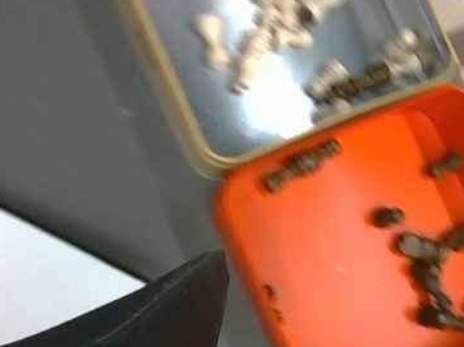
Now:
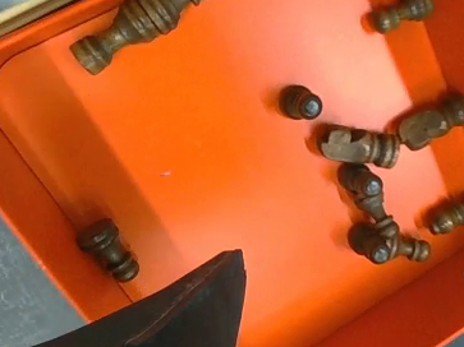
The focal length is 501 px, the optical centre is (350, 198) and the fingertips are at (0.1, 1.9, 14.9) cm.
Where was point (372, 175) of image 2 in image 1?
[434, 263]
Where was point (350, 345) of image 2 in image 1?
out of view
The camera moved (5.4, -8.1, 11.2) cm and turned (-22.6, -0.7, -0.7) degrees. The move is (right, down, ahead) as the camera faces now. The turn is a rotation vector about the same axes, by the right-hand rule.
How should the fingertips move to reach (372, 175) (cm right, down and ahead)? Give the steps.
In image 1: (434, 263)
Lens distortion: small
With the camera's turn undone = (434, 263) rotated by (22.6, 0.7, 0.7) degrees = (443, 63)
Disparity in y = 63 - 175 = -112 px
Pixels from centre = 63 - 198 = -135 px
Depth = (focal length × move down - pixels from centre × move ahead) / disparity = (501 × (-8.1) - (-135) × 11.2) / (-112) = (-4058.1 - (-1512)) / (-112) = -2546.1 / (-112) = 22.7 cm
Right of the camera = (x - centre x) × depth / focal length = (372 - 350) × 22.7 / 501 = 1.0 cm
Down from the camera = (y - centre y) × depth / focal length = (175 - 198) × 22.7 / 501 = -1.0 cm
Offset = (right, down, depth) - fingertips = (1.0, -1.0, 22.7) - (0.1, 1.9, 14.9) = (0.9, -2.9, 7.8) cm
Between the fingers? no
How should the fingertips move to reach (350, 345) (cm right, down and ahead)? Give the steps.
In image 1: out of view, so can't triangulate
Estimated depth ≈ 25.0 cm
Right of the camera = (x - centre x) × depth / focal length = (350 - 350) × 25.0 / 501 = 0.0 cm
Down from the camera = (y - centre y) × depth / focal length = (345 - 198) × 25.0 / 501 = 7.3 cm
Offset = (right, down, depth) - fingertips = (0.0, 7.3, 25.0) - (0.1, 1.9, 14.9) = (-0.1, 5.4, 10.1) cm
Between the fingers? no
